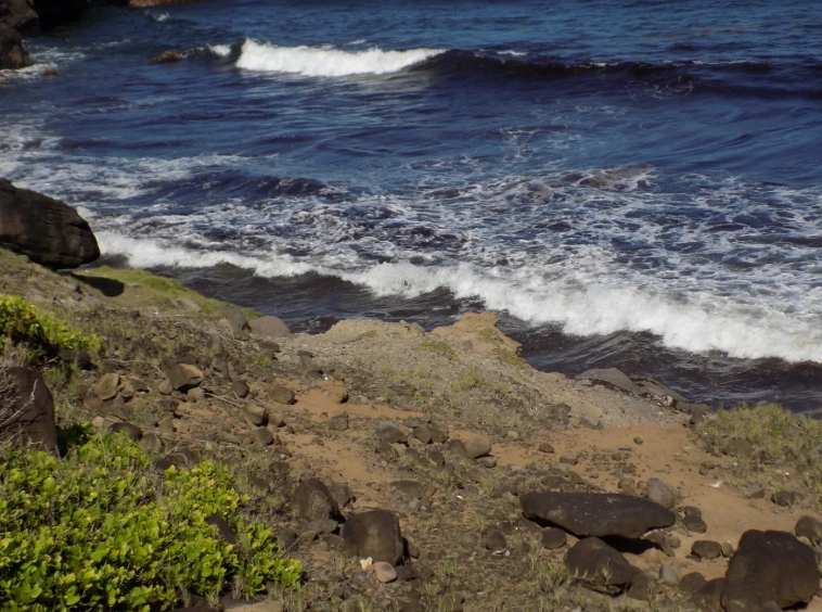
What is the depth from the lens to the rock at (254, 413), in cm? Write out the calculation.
Edge pixels: (243, 414), (268, 414)
Physical span across the view ≈ 18.5 cm
Span in the image = 268 - 243 = 25 px
Focal length ≈ 880 px
Distance from the camera = focal length * physical span / span in the image = 880 * 18.5 / 25 = 651.2 cm
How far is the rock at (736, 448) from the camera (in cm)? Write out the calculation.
Edge pixels: (723, 447), (753, 450)
Physical span across the view ≈ 24.3 cm
Span in the image = sqrt((753 - 723)^2 + (450 - 447)^2) = 30 px
Distance from the camera = focal length * physical span / span in the image = 880 * 24.3 / 30 = 712.8 cm
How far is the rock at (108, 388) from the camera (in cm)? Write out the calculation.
Edge pixels: (107, 373), (107, 400)
Physical span across the view ≈ 19.8 cm
Span in the image = 400 - 373 = 27 px
Distance from the camera = focal length * physical span / span in the image = 880 * 19.8 / 27 = 645.3 cm
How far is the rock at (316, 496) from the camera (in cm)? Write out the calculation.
Edge pixels: (293, 505), (338, 505)
Physical span across the view ≈ 27.4 cm
Span in the image = 338 - 293 = 45 px
Distance from the camera = focal length * physical span / span in the image = 880 * 27.4 / 45 = 535.8 cm
